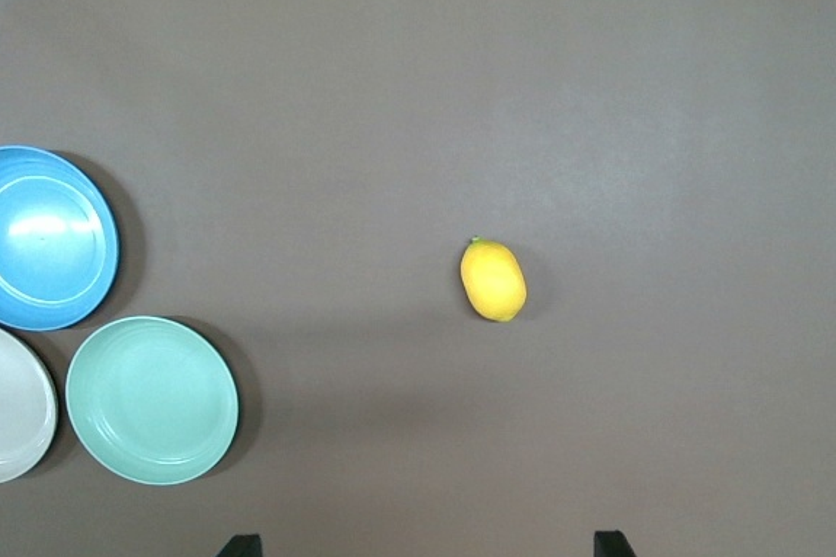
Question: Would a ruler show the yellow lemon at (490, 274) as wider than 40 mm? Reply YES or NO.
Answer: YES.

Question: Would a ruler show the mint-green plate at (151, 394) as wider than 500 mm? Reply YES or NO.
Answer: NO.

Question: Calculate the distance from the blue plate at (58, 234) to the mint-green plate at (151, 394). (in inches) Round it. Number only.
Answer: 8

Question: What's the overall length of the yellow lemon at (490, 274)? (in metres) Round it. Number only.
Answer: 0.09

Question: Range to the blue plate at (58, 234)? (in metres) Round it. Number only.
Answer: 0.62

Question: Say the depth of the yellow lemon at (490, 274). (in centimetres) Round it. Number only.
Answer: 56

